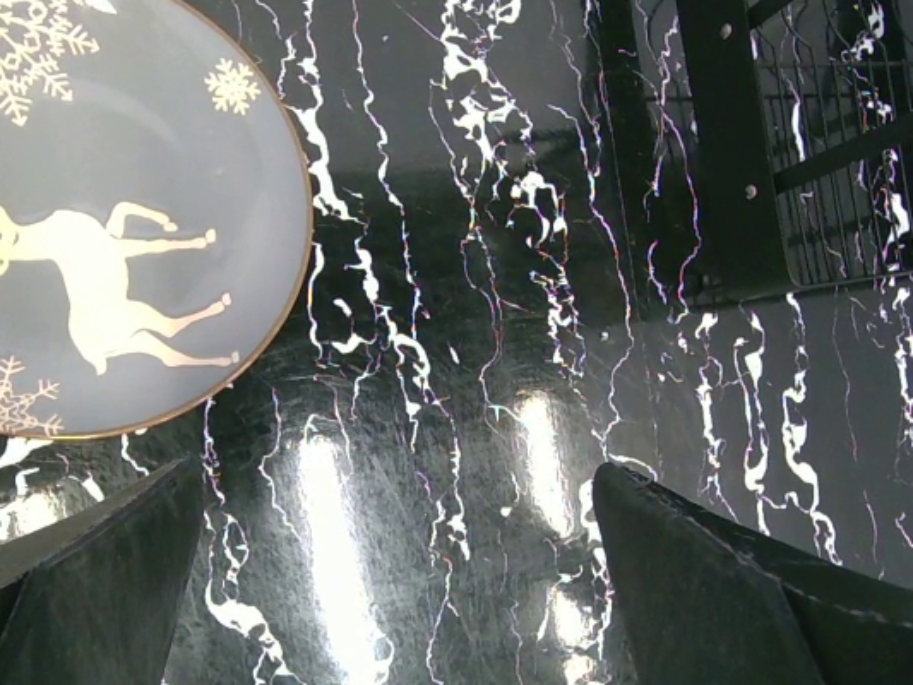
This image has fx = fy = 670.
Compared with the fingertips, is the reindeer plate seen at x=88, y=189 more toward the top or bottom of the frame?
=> Top.
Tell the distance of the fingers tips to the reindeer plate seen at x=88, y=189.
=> 24.4 centimetres.
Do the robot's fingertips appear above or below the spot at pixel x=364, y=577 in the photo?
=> Above.
